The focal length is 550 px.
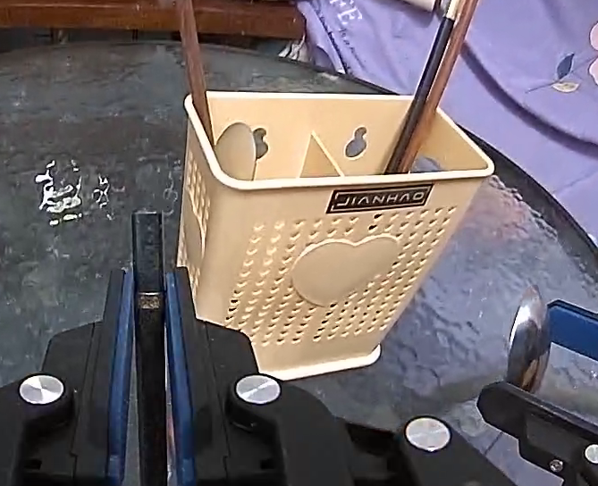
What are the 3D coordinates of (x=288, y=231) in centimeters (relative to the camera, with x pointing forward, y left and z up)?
(23.1, 0.4, 0.5)

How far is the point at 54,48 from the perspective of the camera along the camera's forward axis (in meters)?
0.576

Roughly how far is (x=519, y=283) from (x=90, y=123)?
0.420 meters

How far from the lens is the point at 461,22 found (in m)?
0.286

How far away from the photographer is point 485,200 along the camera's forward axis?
0.541 m

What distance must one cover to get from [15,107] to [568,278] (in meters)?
0.560

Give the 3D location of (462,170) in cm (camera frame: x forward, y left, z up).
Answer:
(27.4, -8.6, 3.4)

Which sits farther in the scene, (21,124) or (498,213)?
(498,213)

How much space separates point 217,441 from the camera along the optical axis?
73 mm

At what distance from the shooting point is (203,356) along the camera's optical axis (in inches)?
3.54

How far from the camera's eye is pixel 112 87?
1.759ft

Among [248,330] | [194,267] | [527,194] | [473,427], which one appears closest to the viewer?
[194,267]

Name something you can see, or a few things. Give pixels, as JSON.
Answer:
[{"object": "dark chopstick", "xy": [149, 257]}]

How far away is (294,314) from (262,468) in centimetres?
21.3

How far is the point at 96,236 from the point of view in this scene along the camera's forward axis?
1.235ft

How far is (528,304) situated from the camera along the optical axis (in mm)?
204

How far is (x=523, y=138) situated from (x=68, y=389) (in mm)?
857
